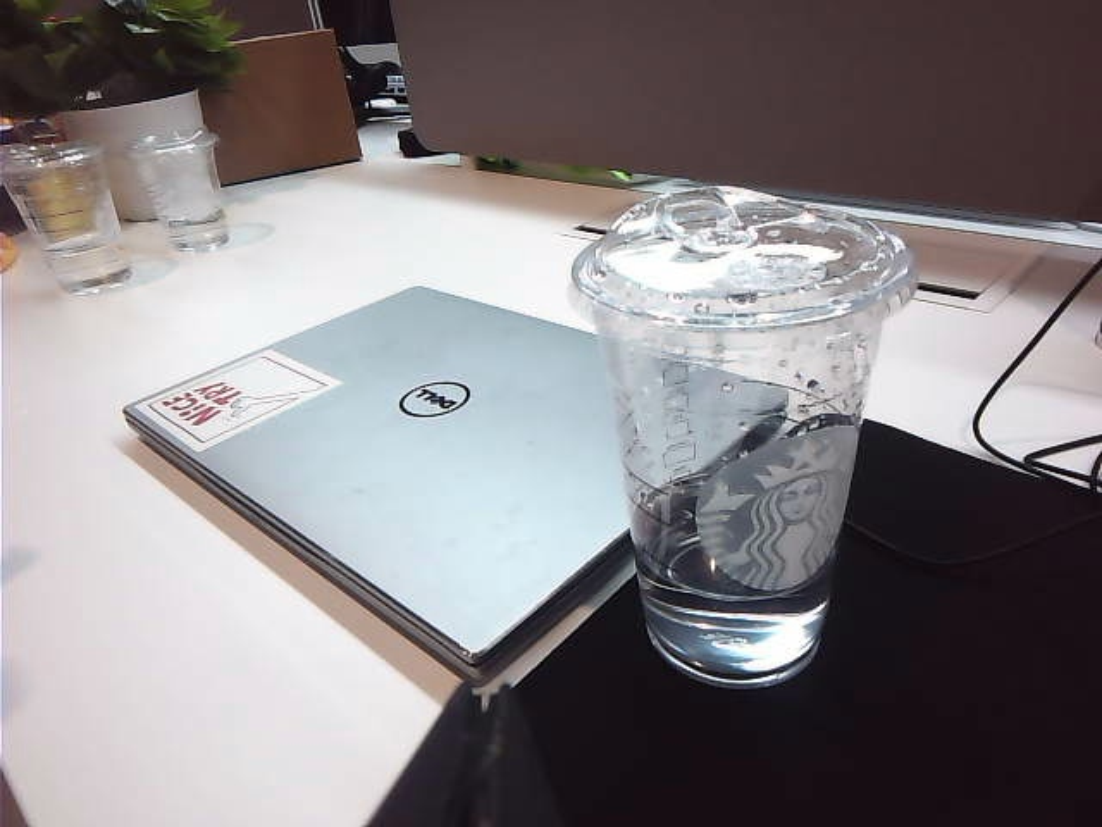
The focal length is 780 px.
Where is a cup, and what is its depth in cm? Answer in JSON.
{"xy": [741, 433], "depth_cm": 21.4}
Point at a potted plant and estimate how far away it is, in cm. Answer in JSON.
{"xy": [130, 121], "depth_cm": 88.8}
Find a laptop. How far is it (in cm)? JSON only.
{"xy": [415, 448], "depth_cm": 40.3}
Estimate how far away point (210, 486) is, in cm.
40.8
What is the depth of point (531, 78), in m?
0.897
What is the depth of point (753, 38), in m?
0.692
